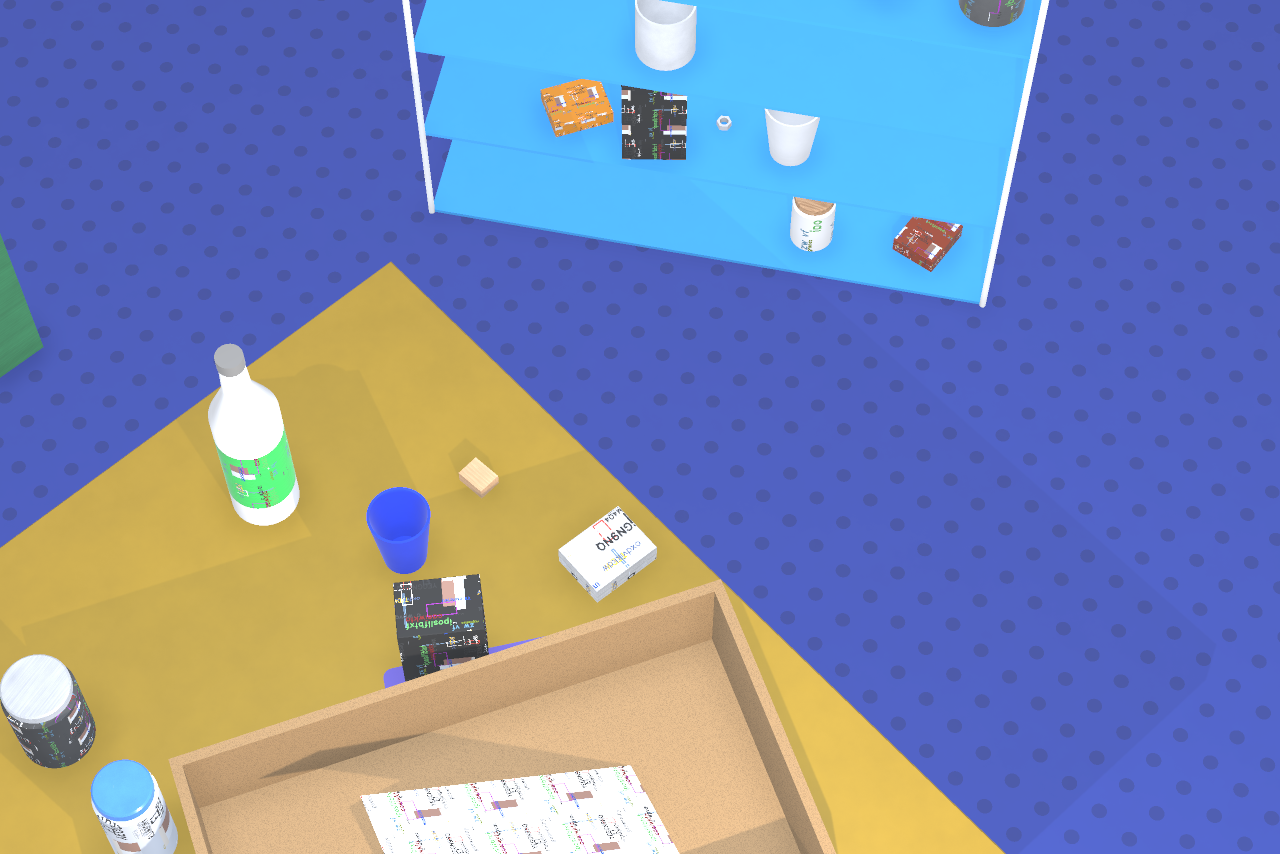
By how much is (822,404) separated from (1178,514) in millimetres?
540

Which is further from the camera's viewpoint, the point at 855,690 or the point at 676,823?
the point at 855,690

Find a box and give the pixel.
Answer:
(607, 554)

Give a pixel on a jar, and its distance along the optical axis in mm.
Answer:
(132, 810), 2586 mm

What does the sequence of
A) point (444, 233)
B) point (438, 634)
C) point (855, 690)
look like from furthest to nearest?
point (444, 233) → point (855, 690) → point (438, 634)

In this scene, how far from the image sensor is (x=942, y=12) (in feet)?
11.341

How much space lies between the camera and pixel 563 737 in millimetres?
2784

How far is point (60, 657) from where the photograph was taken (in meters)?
2.835

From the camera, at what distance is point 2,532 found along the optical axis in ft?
12.307

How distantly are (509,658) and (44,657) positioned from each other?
0.480 m

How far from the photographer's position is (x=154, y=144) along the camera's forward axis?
4.094 meters

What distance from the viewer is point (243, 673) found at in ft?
9.268

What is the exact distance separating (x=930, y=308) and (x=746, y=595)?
56.2 centimetres

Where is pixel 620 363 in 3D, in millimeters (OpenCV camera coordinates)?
(-29, -95, 3891)

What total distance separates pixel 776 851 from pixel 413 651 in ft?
1.419

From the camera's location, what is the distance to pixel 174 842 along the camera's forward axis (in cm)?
270.9

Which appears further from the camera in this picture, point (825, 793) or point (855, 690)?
point (855, 690)

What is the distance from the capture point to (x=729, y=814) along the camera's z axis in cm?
274.0

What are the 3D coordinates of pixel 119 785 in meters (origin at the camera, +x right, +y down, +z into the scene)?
(-0.519, 0.358, 2.600)
